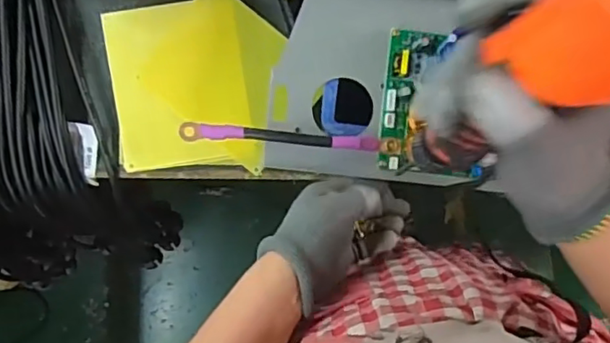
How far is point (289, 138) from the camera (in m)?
0.50
